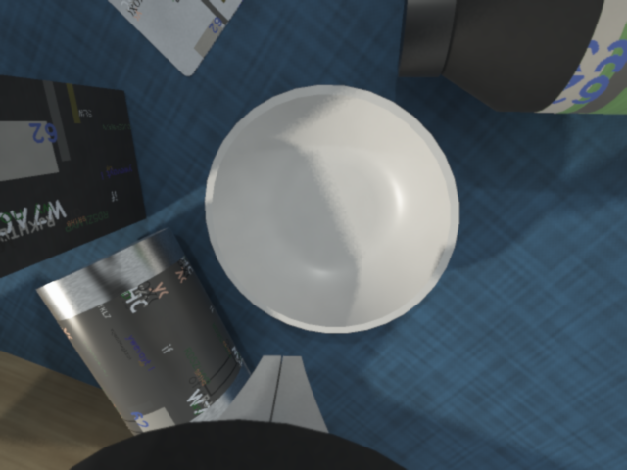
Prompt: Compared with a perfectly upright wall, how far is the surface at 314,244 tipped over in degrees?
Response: 90°

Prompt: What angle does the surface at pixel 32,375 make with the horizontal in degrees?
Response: 90°

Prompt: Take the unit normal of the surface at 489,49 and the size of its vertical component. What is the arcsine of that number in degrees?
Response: 48°

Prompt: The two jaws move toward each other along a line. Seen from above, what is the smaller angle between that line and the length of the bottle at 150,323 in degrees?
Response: 65°

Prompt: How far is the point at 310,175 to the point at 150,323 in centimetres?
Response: 9.1 centimeters

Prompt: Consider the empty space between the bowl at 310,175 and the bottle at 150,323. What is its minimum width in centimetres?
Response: 1.9 centimeters

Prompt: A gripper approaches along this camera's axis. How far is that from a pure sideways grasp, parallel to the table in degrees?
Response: 69°

